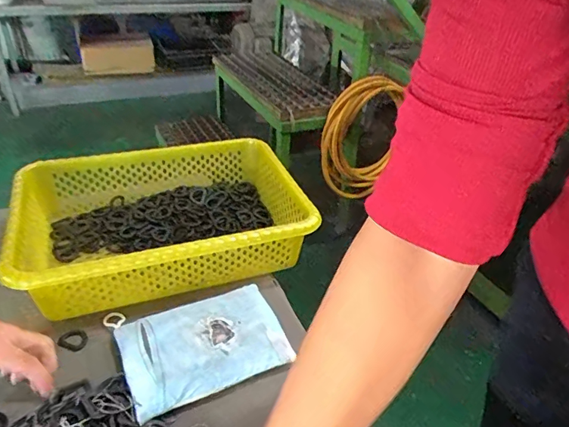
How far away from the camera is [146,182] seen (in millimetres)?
711

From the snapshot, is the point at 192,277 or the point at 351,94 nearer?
the point at 192,277

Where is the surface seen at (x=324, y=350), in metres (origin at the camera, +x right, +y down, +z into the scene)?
(0.025, 0.085, 0.277)

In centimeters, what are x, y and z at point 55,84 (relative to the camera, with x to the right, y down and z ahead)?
(-129.3, -72.7, 259.4)

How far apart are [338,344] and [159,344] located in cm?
25.2

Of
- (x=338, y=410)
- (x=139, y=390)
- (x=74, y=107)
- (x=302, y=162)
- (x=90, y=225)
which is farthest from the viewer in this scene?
(x=74, y=107)

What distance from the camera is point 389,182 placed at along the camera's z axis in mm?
291

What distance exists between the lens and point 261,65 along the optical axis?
2.077 metres

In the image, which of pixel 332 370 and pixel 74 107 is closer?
pixel 332 370

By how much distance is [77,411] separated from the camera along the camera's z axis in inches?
16.23

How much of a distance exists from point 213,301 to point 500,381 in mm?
328

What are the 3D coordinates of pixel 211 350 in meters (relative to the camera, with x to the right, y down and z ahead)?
(-0.073, 0.138, 0.457)

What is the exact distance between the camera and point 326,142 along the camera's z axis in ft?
4.634

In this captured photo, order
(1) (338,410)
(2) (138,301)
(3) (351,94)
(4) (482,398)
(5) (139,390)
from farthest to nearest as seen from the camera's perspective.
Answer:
(3) (351,94) > (2) (138,301) > (4) (482,398) > (5) (139,390) > (1) (338,410)

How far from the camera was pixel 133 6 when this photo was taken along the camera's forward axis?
2590 millimetres

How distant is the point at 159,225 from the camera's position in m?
0.649

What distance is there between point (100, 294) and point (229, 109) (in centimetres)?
170.7

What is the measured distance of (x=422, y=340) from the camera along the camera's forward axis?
11.26 inches

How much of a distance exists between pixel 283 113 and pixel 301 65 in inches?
47.80

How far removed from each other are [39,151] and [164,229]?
7.439 ft

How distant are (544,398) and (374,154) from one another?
1648 millimetres

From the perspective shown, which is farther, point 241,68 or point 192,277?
point 241,68

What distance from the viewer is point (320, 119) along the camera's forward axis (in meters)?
1.437
